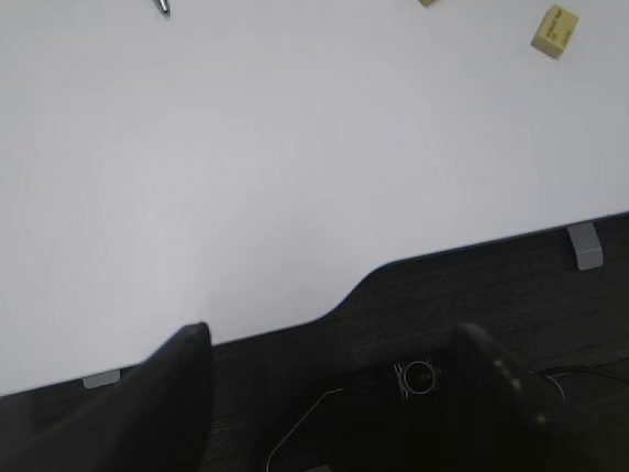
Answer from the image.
**Now determine: point <427, 50> or point <113, 267>, which is farther from the camera?
Options: point <113, 267> | point <427, 50>**
point <427, 50>

**Report the point-to-point distance between point <113, 267> and point <18, 176>.
Options: 7.6 cm | 16.2 cm**
7.6 cm

**Does the gap between the lens and point <509, 276> exceed 50 cm?
Options: Yes | No**
Yes

**Quick one: depth of point <130, 143>?
Options: 8.4 cm | 4.3 cm | 32.2 cm | 16.5 cm**
32.2 cm

